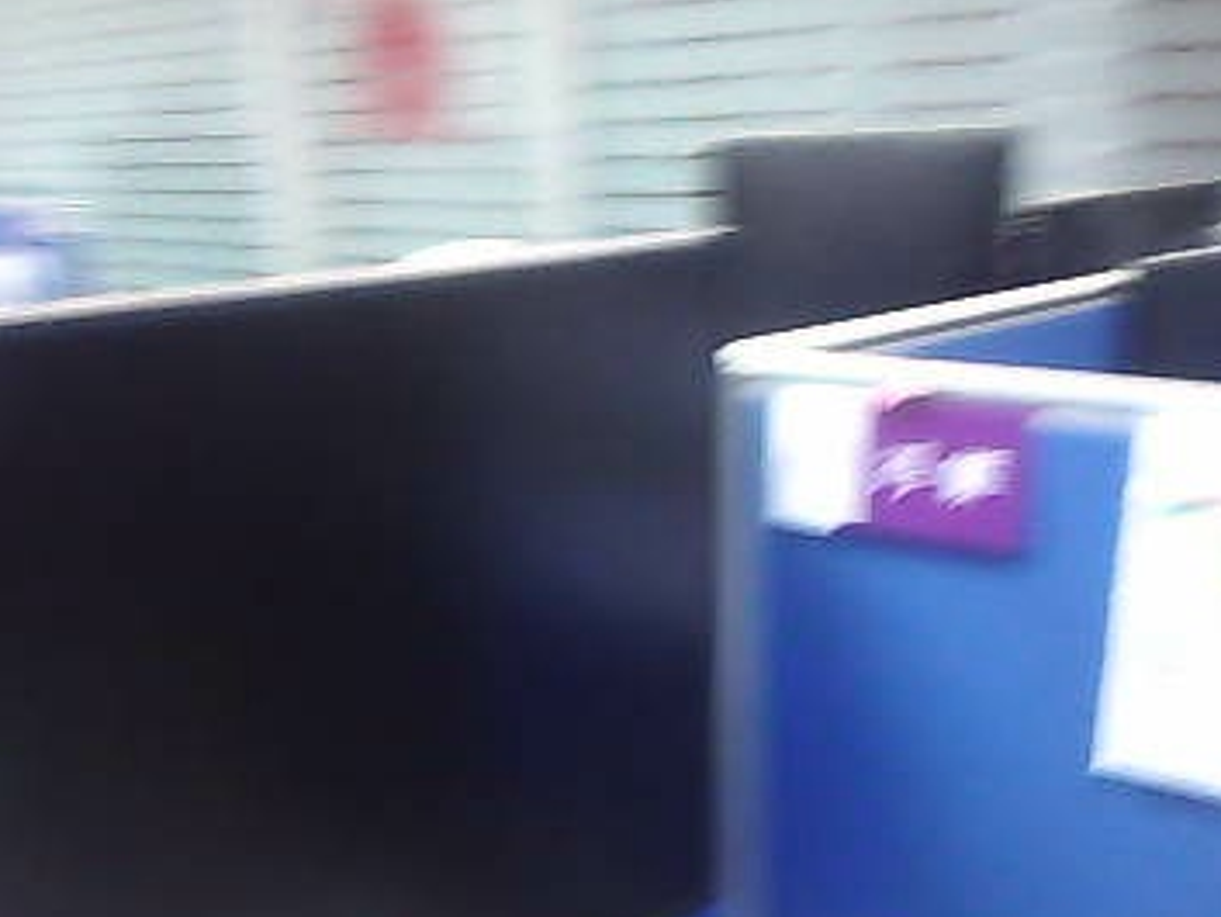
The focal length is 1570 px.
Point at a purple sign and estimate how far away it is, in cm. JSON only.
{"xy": [949, 455], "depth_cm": 87.8}
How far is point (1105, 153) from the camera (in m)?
1.82
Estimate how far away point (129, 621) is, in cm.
56.3
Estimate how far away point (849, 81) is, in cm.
203.5
